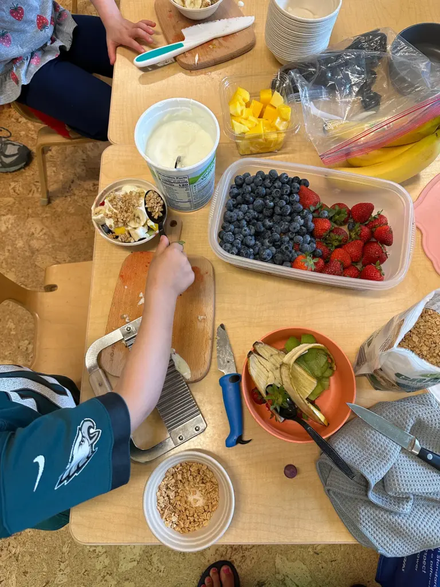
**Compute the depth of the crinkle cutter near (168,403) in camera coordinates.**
27.3 inches

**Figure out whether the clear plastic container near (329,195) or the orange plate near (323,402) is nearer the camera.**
the orange plate

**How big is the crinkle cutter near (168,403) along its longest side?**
7.7 inches

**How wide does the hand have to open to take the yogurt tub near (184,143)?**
4.6 inches

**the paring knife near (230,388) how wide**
1.0 inches

